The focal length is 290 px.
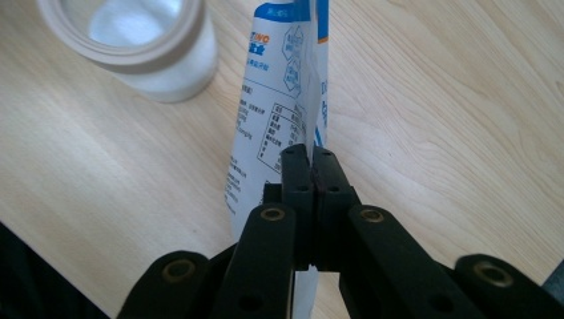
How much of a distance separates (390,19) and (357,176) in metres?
0.143

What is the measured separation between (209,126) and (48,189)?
0.134 metres

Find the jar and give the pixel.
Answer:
(133, 40)

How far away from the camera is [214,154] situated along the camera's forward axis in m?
0.238

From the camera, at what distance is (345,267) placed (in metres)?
0.078

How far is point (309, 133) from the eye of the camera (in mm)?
112

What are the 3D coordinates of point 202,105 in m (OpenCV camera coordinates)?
(-0.065, -0.044, 0.238)

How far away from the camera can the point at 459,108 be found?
10.33 inches

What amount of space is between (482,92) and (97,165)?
34.0 centimetres

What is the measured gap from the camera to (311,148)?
0.360 feet

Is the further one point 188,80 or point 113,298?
point 113,298

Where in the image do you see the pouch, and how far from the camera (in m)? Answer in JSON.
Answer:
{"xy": [280, 100], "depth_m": 0.127}

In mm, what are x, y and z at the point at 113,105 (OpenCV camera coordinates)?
(-134, -43, 230)

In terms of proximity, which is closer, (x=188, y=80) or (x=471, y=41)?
(x=188, y=80)

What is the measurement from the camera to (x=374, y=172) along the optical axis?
25.3 cm

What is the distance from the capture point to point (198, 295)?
52 millimetres

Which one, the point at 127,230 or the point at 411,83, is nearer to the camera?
the point at 127,230

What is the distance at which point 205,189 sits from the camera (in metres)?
0.237

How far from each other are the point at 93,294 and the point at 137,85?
6.71 inches
